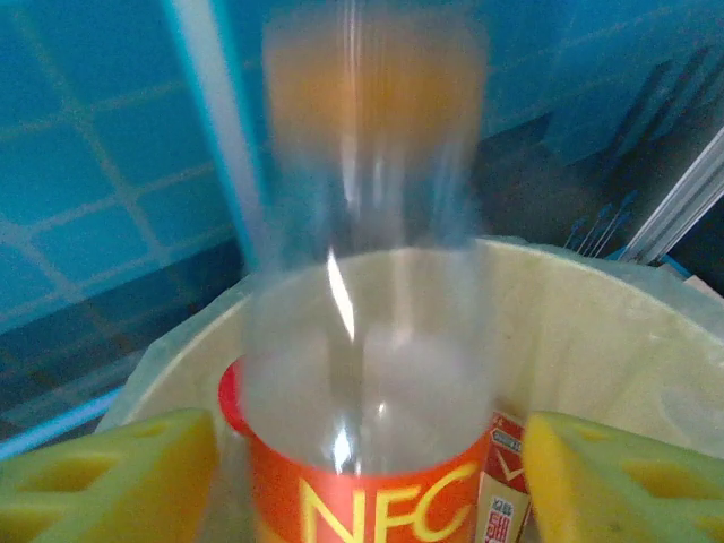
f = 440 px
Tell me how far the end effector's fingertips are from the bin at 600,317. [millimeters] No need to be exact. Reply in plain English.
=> Estimated at 154 mm.
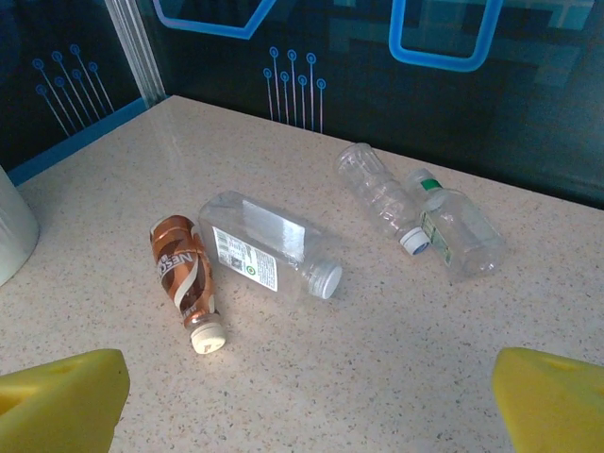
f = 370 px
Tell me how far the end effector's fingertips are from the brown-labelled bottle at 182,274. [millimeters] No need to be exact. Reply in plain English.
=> Estimated at 323 mm.
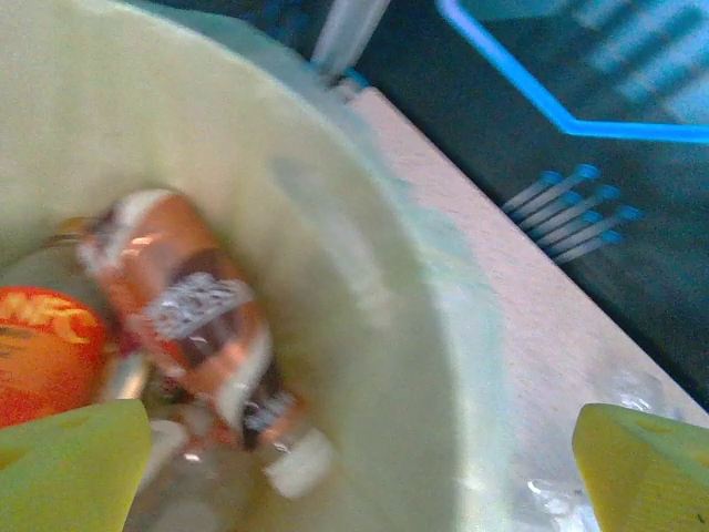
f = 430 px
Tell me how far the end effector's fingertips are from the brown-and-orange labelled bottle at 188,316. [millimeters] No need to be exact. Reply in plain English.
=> Estimated at 132 mm.
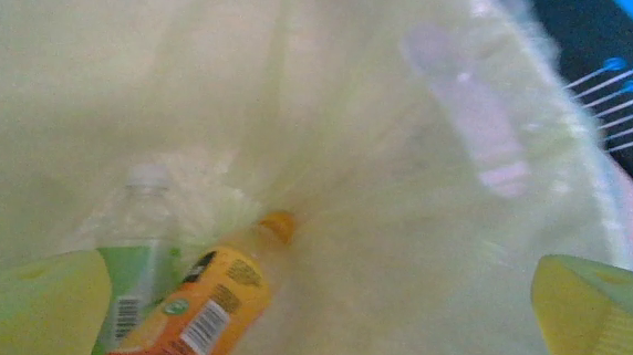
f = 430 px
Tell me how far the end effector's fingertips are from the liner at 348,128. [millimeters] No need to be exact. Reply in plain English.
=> Estimated at 184 mm.
